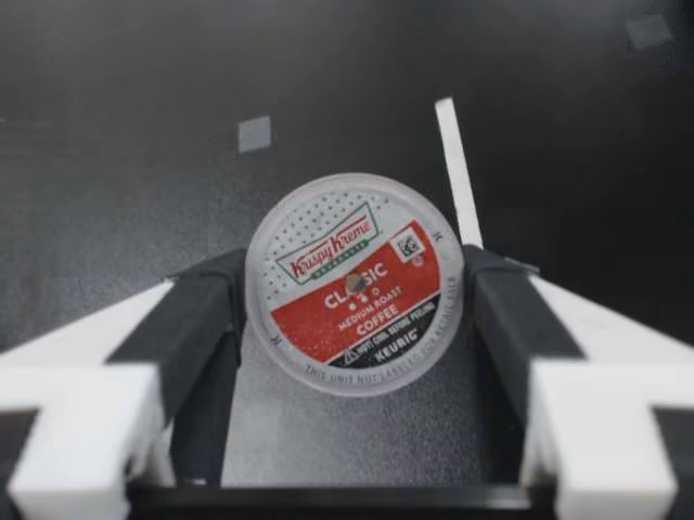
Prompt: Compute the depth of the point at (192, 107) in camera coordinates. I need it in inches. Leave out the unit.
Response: 16.3

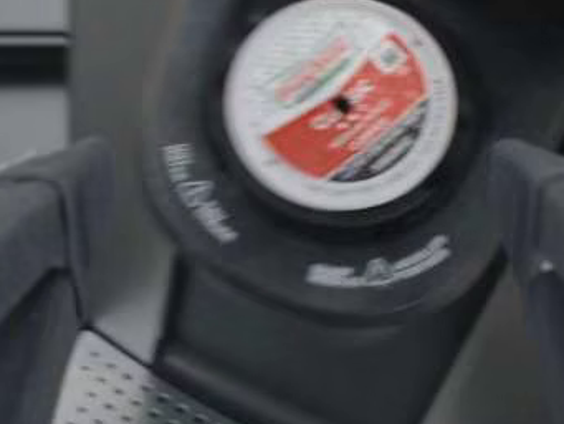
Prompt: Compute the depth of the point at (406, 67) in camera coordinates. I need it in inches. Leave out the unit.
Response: 9.4

